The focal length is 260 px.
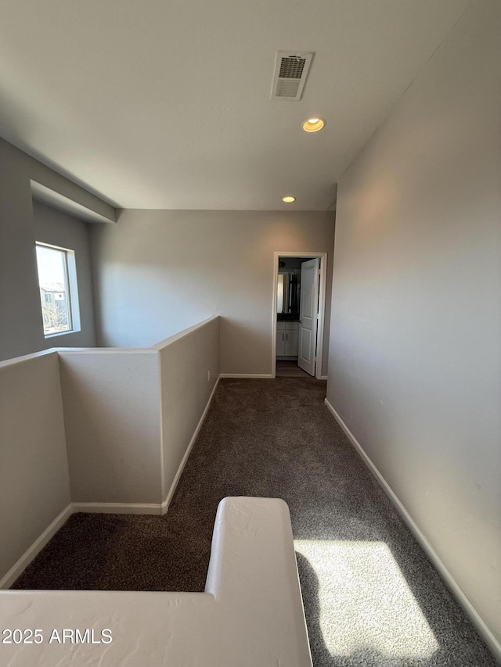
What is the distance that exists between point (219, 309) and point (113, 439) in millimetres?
2801

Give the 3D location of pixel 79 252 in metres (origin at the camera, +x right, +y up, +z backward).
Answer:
(-2.51, 1.20, -3.85)

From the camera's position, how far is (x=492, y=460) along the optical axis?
1.05 meters

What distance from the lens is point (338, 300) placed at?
2.89 metres

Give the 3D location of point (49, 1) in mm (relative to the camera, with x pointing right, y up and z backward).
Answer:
(-903, 1492, -1179)

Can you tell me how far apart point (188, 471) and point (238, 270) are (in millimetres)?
2926

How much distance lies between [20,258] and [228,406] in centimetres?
258

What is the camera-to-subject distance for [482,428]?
109 cm

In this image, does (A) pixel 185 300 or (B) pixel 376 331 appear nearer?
(B) pixel 376 331

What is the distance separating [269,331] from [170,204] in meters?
2.38

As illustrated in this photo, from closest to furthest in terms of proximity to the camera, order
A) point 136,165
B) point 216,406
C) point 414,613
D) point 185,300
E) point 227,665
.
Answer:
point 227,665 → point 414,613 → point 136,165 → point 216,406 → point 185,300

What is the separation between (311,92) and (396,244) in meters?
1.10

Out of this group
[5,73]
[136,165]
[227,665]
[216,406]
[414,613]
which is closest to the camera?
[227,665]

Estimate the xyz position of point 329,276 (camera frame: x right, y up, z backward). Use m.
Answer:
(1.23, 0.89, -4.10)

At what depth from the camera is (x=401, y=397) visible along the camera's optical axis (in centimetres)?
167

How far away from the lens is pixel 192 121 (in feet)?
6.40

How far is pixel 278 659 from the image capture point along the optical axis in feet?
0.90

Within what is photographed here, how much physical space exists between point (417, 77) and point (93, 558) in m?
3.19

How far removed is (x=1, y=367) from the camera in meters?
1.18

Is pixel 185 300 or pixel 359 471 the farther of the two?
pixel 185 300

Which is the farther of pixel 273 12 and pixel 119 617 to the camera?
pixel 273 12

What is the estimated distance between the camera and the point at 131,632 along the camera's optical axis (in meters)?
0.28

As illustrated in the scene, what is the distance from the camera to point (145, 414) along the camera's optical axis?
61.9 inches
